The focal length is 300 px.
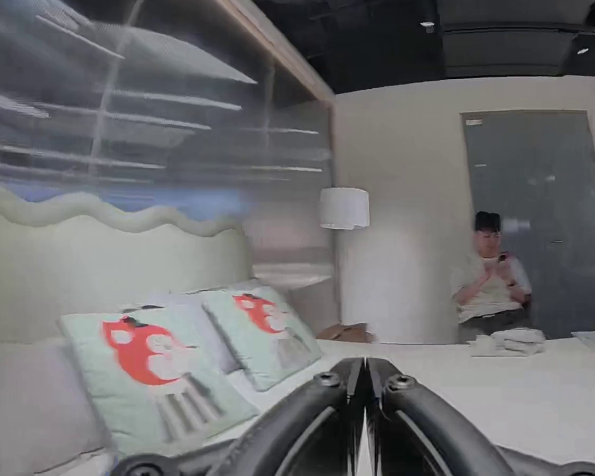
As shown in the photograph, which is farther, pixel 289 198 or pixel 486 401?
pixel 289 198

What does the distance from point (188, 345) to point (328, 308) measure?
80.16 inches

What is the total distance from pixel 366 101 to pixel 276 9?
1568 mm

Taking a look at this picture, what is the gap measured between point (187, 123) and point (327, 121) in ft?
6.694

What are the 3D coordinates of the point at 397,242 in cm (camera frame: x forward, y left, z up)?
(278.7, -96.1, -4.7)

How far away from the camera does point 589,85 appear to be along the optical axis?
5.954ft

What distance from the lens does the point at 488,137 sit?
2.401 meters

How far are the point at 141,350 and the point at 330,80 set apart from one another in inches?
136.29

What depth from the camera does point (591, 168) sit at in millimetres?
1865

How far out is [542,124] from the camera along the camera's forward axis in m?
2.123

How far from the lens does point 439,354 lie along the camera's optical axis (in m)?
1.055

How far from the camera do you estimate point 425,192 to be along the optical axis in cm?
268.4

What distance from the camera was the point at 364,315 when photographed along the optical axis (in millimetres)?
2917

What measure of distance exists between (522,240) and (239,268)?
2.439m

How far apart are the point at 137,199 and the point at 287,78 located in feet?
5.910

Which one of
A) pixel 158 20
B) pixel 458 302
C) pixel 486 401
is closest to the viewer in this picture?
pixel 486 401

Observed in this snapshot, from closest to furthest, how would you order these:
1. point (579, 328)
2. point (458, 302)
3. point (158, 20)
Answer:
point (158, 20)
point (458, 302)
point (579, 328)

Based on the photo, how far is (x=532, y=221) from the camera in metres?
2.174

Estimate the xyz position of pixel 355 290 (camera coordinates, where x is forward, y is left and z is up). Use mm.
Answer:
(2970, -578, -537)

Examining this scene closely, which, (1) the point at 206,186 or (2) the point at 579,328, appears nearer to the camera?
(1) the point at 206,186

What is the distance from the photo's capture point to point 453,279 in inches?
67.05

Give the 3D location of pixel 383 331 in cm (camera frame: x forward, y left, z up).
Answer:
(281.4, -82.5, -94.1)

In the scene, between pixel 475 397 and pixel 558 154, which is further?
pixel 558 154
